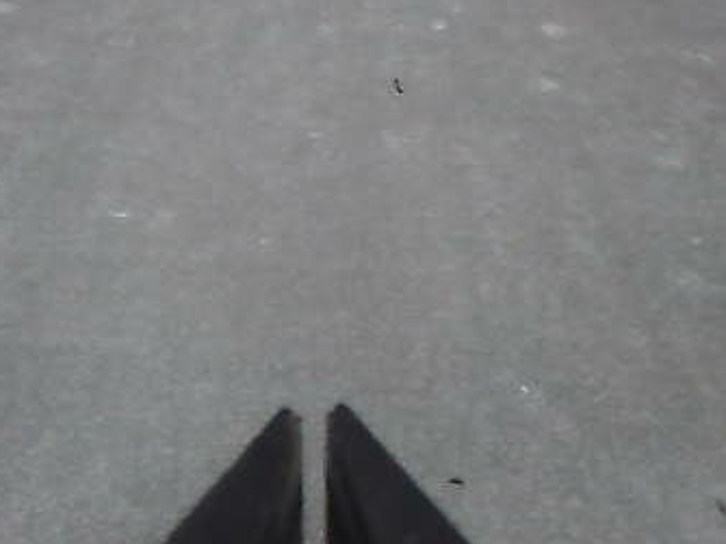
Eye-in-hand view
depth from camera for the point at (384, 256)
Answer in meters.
0.364
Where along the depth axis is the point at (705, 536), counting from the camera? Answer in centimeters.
27.4
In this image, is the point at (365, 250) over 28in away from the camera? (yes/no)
No.
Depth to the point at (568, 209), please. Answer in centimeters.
40.2
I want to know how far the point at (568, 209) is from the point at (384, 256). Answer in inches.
3.4
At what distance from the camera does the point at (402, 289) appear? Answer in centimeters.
34.9
